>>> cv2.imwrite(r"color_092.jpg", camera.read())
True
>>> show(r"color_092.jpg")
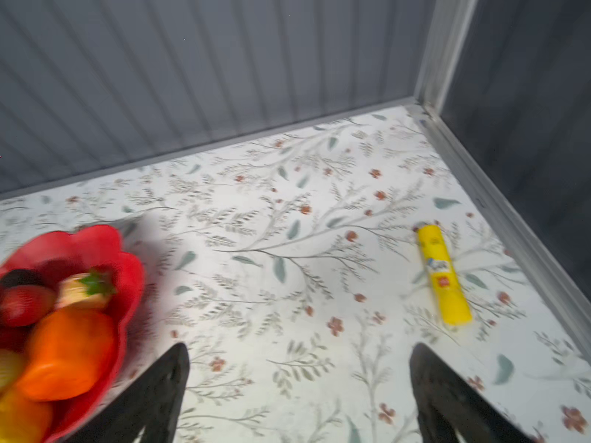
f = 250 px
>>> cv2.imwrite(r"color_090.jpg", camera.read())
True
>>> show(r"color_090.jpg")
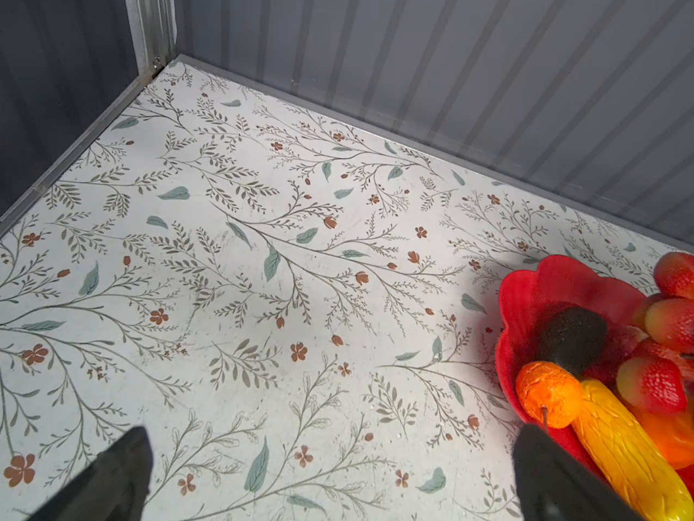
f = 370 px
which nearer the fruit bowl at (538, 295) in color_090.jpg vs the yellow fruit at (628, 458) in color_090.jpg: the yellow fruit
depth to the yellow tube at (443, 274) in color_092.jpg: 0.249 m
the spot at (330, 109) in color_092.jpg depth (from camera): 0.479 m
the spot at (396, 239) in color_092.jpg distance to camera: 0.304 m
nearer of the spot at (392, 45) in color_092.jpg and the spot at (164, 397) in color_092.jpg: the spot at (164, 397) in color_092.jpg
